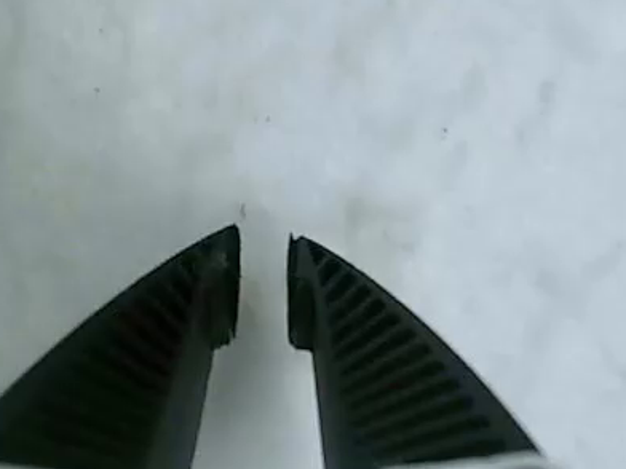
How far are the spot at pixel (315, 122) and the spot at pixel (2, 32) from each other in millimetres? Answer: ~75 mm
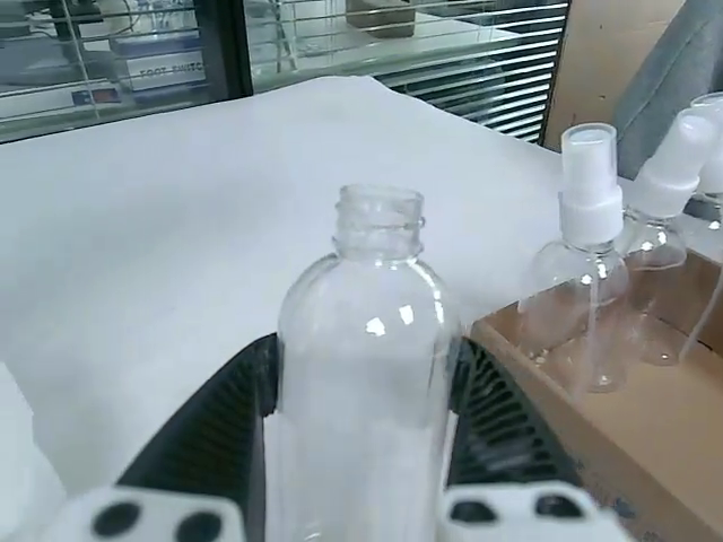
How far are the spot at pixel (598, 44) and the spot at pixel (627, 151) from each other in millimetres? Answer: ~694 mm
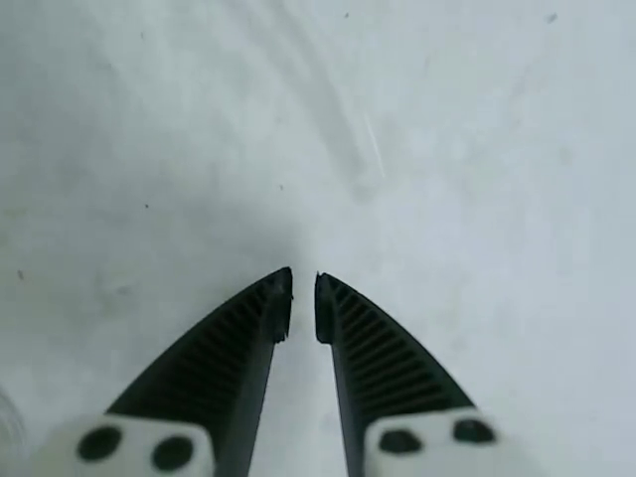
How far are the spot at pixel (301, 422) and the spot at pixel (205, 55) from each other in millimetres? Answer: ~115 mm
